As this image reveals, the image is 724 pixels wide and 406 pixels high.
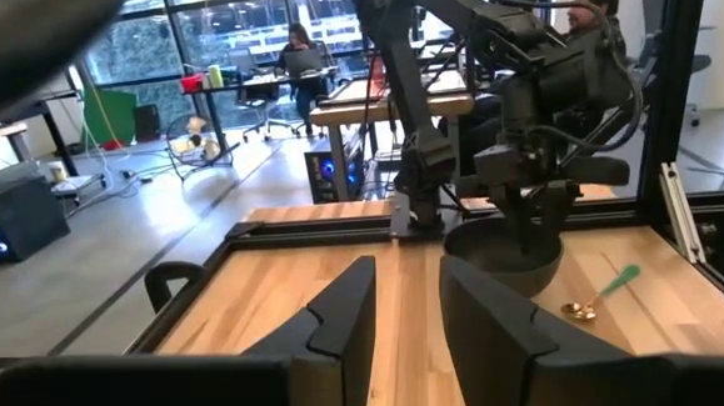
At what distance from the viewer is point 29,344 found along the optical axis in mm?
2120

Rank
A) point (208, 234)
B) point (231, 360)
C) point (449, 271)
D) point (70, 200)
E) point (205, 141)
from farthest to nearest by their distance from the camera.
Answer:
point (205, 141) → point (70, 200) → point (208, 234) → point (449, 271) → point (231, 360)

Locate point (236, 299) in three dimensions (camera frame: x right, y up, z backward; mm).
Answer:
(-193, -149, -630)

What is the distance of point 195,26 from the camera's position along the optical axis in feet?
14.414

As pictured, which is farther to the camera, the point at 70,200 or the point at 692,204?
the point at 70,200

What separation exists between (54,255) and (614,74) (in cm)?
376.6

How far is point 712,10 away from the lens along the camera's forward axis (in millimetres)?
3263

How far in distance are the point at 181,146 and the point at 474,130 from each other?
3.676 meters

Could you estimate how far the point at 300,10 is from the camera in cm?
418.4

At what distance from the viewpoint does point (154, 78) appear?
465.0cm

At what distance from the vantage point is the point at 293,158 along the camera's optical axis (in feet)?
14.735

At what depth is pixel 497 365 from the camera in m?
0.069

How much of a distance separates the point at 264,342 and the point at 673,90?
69.8 cm

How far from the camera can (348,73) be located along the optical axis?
4316mm

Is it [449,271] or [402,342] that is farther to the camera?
[402,342]

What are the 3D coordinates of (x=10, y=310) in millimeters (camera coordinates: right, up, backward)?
(-2095, -642, -2444)

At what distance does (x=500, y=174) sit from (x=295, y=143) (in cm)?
471.4

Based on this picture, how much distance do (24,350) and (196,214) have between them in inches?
60.64

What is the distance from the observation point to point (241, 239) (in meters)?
0.786

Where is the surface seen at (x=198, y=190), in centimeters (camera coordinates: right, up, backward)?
(-159.7, 12.1, -399.3)

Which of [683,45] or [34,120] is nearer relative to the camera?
[683,45]

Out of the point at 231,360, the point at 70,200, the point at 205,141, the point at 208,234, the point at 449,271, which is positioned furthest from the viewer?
the point at 205,141

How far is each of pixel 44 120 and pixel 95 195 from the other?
36.90 inches
